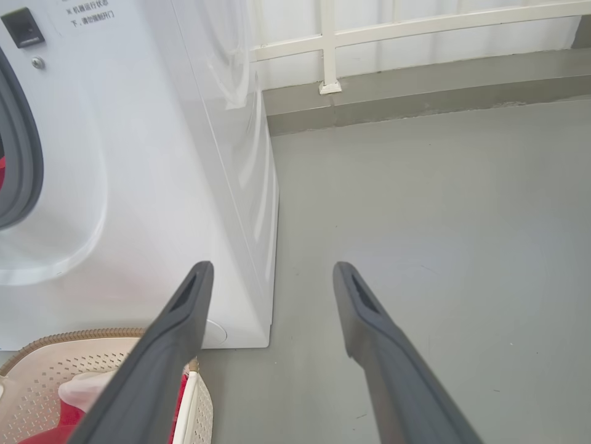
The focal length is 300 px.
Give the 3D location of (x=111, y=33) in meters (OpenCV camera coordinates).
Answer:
(-0.106, -0.110, 0.161)

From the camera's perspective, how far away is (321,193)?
689 mm

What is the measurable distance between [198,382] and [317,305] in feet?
0.761

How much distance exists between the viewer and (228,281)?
12.55 inches

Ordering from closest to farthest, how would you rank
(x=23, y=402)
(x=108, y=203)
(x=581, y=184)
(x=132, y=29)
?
1. (x=132, y=29)
2. (x=108, y=203)
3. (x=23, y=402)
4. (x=581, y=184)

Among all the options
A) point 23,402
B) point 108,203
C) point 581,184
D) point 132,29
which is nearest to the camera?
point 132,29

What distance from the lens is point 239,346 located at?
43.0cm

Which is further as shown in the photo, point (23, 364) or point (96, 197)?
point (23, 364)

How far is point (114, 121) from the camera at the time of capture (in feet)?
0.644

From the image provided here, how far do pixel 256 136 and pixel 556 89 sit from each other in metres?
0.869

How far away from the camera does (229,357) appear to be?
1.435 ft

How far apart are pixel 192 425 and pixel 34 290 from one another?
0.255 metres

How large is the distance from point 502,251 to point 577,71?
67.7 cm

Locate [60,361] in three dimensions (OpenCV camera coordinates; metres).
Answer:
(-0.318, 0.190, 0.368)

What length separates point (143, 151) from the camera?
0.695ft

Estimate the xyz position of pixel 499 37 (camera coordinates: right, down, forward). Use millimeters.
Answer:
(588, -531, 906)

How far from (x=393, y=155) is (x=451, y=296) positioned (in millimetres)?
400

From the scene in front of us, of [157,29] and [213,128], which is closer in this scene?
[157,29]

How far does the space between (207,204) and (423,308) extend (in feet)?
1.220

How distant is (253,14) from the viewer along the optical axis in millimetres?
760

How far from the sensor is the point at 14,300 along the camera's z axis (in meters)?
0.349

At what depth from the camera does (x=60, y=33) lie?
15.9 centimetres

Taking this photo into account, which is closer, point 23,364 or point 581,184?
point 23,364
